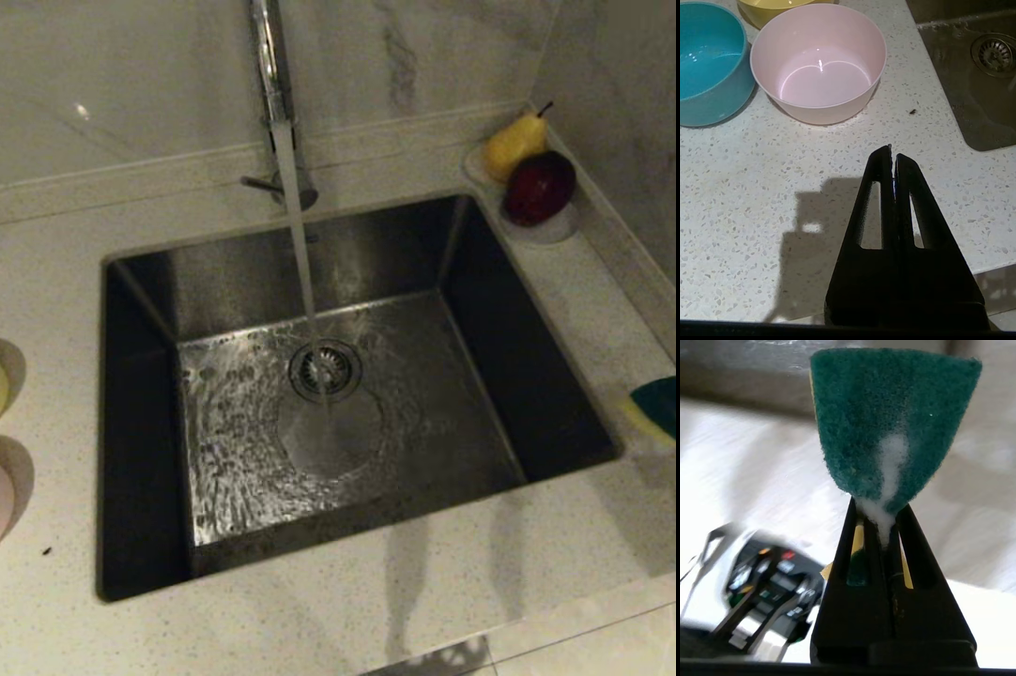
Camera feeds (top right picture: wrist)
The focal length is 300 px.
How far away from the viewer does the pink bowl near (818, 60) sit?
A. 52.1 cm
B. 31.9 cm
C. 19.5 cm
B. 31.9 cm
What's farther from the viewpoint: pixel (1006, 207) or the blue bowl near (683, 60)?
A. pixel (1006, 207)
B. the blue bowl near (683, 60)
B. the blue bowl near (683, 60)
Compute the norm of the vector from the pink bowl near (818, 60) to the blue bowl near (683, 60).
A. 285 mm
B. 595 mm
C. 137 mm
C. 137 mm
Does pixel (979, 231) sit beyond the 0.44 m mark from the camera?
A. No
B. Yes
A. No
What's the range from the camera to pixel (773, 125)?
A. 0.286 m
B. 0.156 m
A. 0.286 m
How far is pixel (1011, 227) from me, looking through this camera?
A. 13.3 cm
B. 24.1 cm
B. 24.1 cm
